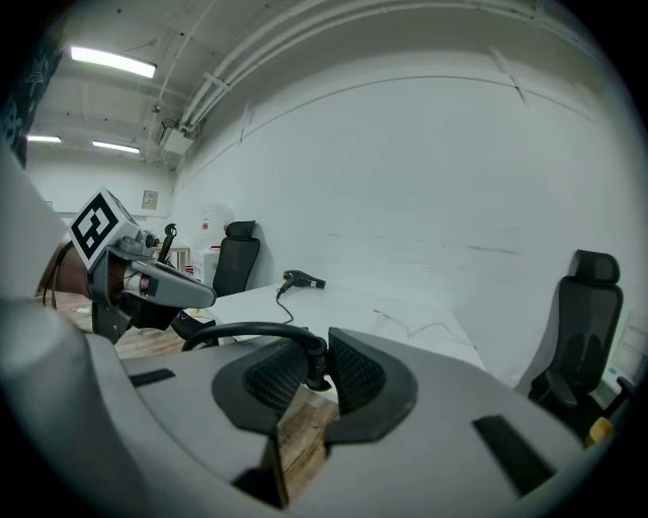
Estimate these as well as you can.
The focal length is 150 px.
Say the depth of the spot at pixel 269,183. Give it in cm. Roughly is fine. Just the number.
114

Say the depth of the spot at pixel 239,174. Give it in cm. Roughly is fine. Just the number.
139

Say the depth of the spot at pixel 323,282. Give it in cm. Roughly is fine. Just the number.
81

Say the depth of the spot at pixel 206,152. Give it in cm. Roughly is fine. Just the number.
206

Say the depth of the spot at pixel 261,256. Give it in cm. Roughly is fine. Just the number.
119

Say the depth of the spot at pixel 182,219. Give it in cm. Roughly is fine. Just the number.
267

